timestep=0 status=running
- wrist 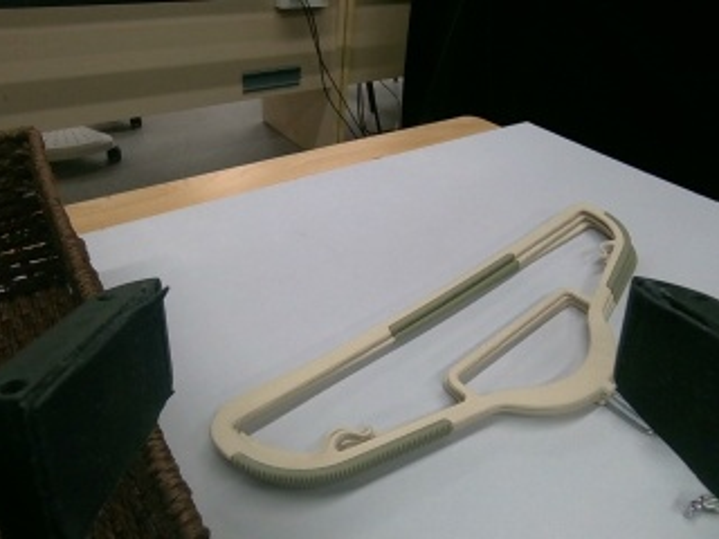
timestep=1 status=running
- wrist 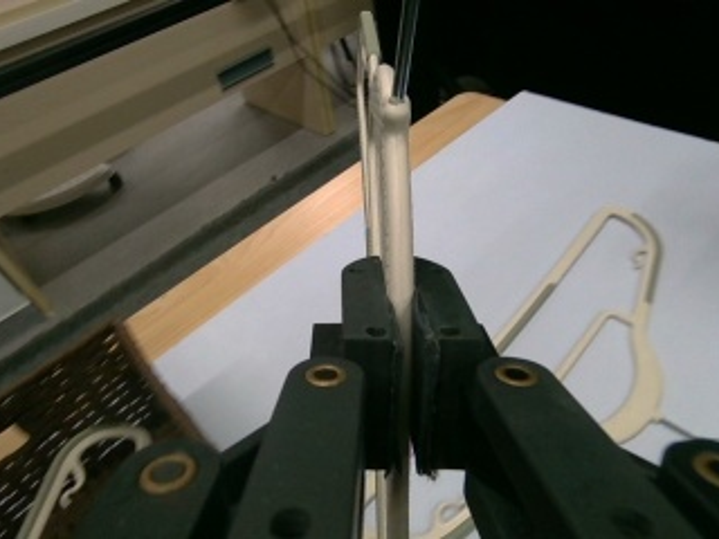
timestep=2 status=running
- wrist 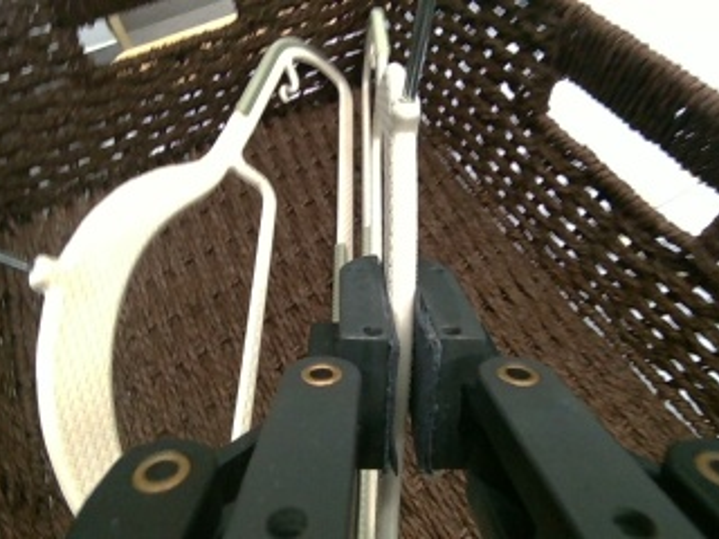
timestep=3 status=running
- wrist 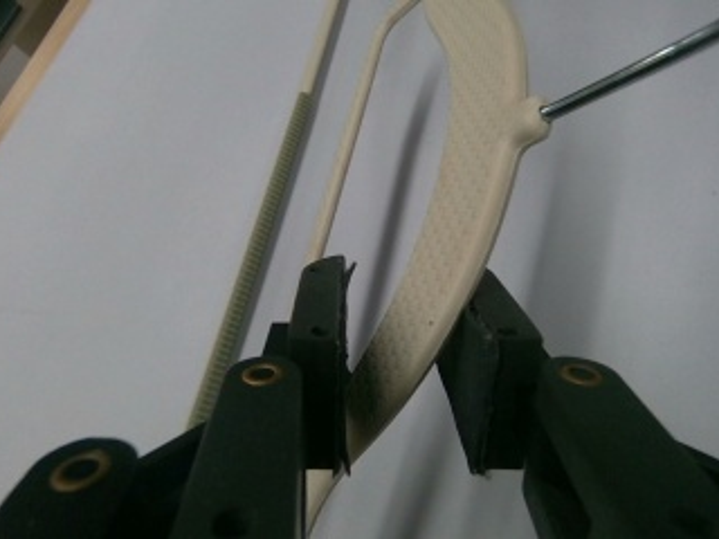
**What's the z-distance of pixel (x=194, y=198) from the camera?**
Approximately 21.3cm

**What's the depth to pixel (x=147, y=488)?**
Approximately 6.2cm

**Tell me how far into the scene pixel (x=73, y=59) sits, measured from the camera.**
Approximately 31.8cm

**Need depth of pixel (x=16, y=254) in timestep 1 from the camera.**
Approximately 159.4cm

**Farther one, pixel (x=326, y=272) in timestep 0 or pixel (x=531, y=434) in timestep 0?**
Pixel (x=326, y=272) in timestep 0

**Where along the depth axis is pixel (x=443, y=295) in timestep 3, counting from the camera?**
Approximately 8.1cm

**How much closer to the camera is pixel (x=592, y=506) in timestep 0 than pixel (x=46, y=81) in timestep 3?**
6.3cm

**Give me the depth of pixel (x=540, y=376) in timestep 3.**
Approximately 7.3cm

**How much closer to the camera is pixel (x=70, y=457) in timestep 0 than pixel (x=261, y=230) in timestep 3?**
12.7cm

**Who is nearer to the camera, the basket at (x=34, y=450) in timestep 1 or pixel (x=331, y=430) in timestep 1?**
Pixel (x=331, y=430) in timestep 1

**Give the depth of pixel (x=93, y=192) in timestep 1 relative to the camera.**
Approximately 179.3cm

